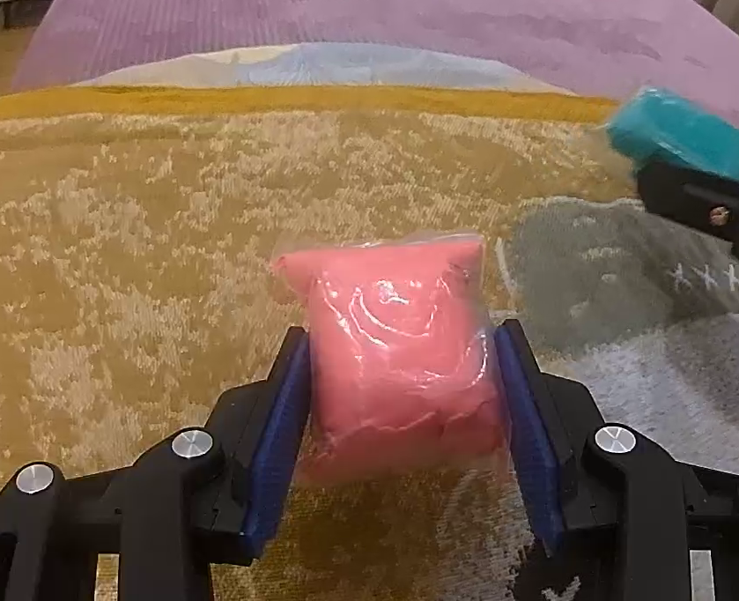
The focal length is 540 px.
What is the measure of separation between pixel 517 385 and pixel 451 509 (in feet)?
0.165

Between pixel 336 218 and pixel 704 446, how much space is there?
148 millimetres

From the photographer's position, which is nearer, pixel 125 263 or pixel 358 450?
pixel 358 450

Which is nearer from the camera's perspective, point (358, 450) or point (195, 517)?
point (195, 517)

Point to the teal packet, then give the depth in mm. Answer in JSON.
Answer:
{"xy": [677, 136], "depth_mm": 158}

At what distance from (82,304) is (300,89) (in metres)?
0.132

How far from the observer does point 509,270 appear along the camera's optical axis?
182 mm

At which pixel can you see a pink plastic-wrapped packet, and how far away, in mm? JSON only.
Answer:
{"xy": [389, 316], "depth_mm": 119}

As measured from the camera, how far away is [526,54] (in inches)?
28.40

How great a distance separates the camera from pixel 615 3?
1.024m

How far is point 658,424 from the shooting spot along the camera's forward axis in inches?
6.07

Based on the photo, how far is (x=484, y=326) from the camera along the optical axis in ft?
0.405

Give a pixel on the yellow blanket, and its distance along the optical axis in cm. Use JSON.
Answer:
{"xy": [10, 283], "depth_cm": 14.2}

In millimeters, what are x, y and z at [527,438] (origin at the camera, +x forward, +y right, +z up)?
(91, 27, -25)

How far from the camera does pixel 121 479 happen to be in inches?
3.14

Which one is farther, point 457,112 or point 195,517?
point 457,112

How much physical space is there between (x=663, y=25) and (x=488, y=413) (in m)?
1.289

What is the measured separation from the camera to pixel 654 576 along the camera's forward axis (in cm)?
5.3

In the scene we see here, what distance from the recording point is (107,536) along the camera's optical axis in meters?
0.071

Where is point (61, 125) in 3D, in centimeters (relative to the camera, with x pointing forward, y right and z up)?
(17.9, -12.2, 6.2)
